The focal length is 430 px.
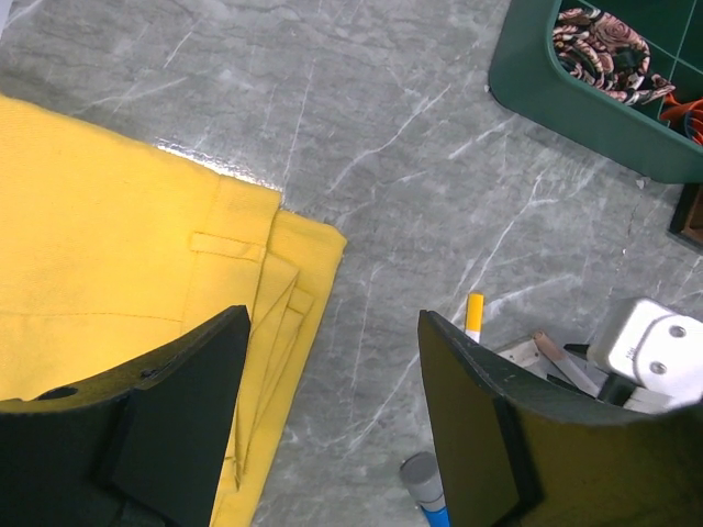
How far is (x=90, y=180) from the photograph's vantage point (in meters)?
0.239

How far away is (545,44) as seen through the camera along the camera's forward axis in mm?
268

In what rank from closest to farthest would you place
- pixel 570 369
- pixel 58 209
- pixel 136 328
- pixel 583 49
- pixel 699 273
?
pixel 58 209 < pixel 136 328 < pixel 583 49 < pixel 570 369 < pixel 699 273

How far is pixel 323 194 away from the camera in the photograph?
12.69 inches

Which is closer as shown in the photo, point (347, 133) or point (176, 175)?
point (176, 175)

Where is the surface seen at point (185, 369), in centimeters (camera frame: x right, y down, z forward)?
(-3.6, 2.3, 9.5)

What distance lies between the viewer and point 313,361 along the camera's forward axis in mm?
330

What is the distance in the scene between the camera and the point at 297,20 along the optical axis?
309 mm

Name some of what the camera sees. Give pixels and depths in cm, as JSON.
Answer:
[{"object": "yellow cloth", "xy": [110, 242], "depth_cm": 24.9}]

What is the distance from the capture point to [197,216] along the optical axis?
0.263 meters

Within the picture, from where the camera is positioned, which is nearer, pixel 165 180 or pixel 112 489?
pixel 112 489

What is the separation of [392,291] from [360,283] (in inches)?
1.07

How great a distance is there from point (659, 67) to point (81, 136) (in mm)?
397

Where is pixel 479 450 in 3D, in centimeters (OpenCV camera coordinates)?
(2.4, 3.4, 7.9)

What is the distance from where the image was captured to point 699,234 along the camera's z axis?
39.3 cm

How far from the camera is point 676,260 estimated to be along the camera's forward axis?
1.354ft

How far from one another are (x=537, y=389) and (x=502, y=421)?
0.053 feet

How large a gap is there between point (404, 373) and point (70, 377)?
9.15 inches
